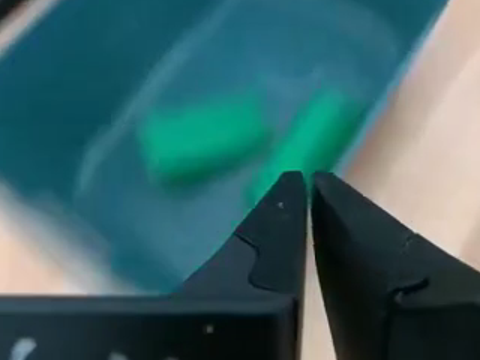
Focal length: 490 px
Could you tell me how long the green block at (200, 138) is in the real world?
I'd put the green block at (200, 138) at 64 millimetres.

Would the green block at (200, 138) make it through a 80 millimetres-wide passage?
Yes

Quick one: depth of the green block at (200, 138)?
About 236 millimetres.

